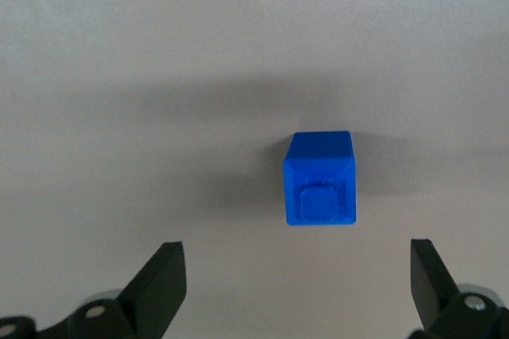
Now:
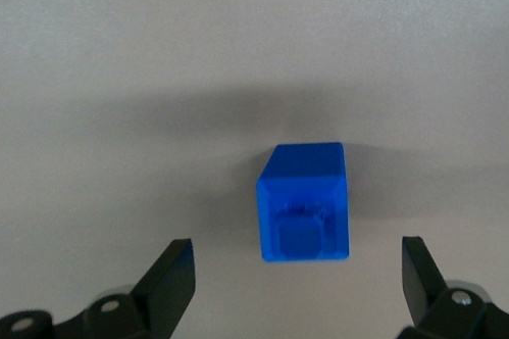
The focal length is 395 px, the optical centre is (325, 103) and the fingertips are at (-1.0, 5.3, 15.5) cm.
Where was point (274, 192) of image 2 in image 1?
[298, 170]
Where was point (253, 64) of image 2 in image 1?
[273, 64]
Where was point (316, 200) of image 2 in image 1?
[330, 176]
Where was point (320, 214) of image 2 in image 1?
[334, 187]
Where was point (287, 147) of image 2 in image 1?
[303, 134]
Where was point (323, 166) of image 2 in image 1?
[337, 151]
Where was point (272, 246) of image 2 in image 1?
[295, 212]
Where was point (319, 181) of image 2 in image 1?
[334, 162]
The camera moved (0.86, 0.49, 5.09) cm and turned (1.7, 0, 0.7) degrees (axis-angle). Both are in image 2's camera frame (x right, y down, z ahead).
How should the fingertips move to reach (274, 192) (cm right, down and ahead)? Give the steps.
Match in image 1: (298, 170)
Lens distortion: small
Without the rotation = (298, 170) rotated by (-1.7, 0, -0.7) degrees = (299, 182)
Disparity in x = 299 - 274 = 25 px
Pixels from centre = 299 - 325 = -26 px
Depth = (focal length × move right - pixels from centre × move ahead) / disparity = (395 × 0.86 - (-26) × 5.09) / 25 = (339.7 - (-132.34)) / 25 = 472.04 / 25 = 18.9 cm
Right of the camera = (x - centre x) × depth / focal length = (274 - 325) × 18.9 / 395 = -2.4 cm
Down from the camera = (y - centre y) × depth / focal length = (192 - 103) × 18.9 / 395 = 4.3 cm
From the fingertips = (right, down, depth) - fingertips = (-2.4, 4.3, 18.9) - (-1.0, 5.3, 15.5) = (-1.4, -1.0, 3.4) cm
Is that point where the fingertips would close? no
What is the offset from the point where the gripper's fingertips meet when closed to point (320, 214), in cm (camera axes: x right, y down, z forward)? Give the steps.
Match in image 1: (334, 187)
Lens distortion: small
Without the rotation = (334, 187) rotated by (-1.7, 0, -0.7) degrees = (335, 199)
Disparity in x = 335 - 320 = 15 px
Pixels from centre = 335 - 325 = 10 px
Depth = (focal length × move right - pixels from centre × move ahead) / disparity = (395 × 0.86 - 10 × 5.09) / 15 = (339.7 - 50.9) / 15 = 288.8 / 15 = 19.3 cm
Right of the camera = (x - centre x) × depth / focal length = (320 - 325) × 19.3 / 395 = -0.2 cm
Down from the camera = (y - centre y) × depth / focal length = (214 - 103) × 19.3 / 395 = 5.4 cm
From the fingertips = (right, down, depth) - fingertips = (-0.2, 5.4, 19.3) - (-1.0, 5.3, 15.5) = (0.8, 0.1, 3.8) cm
Is that point where the fingertips would close? no
